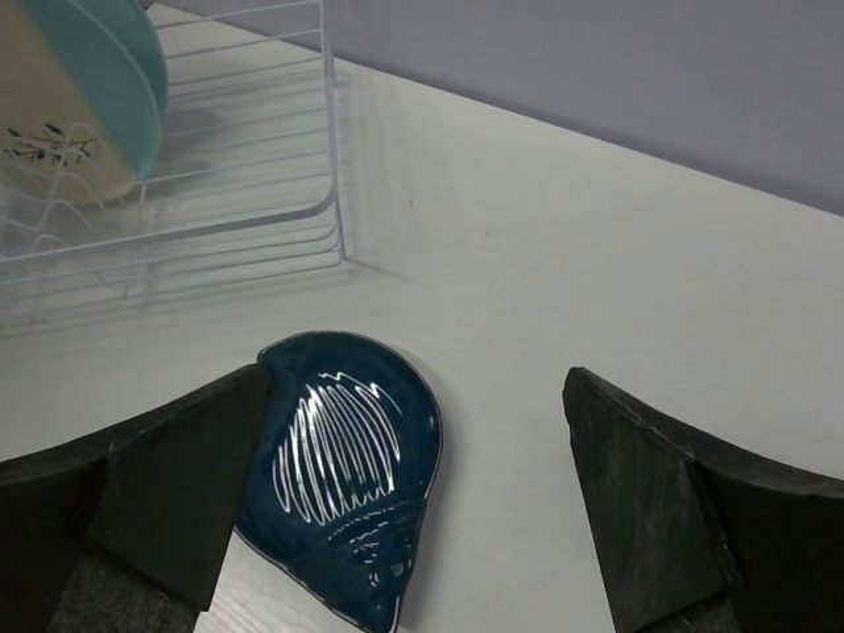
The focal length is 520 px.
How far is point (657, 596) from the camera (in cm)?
8.7
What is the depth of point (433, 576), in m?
0.34
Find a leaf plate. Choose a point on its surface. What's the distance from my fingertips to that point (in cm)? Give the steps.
Where the fingertips would meet: pixel (414, 378), depth ≈ 14.9 cm
Leaf plate: pixel (347, 463), depth ≈ 35.5 cm
Forward = object depth - fingertip depth = 35.5 - 14.9 = 20.6 cm
Right of the fingertips ≈ -5.3 cm
Down from the fingertips ≈ 8.5 cm
Distance = √(forward² + right² + down²) = √(20.6² + (-5.3)² + 8.5²) = 22.9 cm
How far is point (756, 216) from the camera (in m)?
0.44
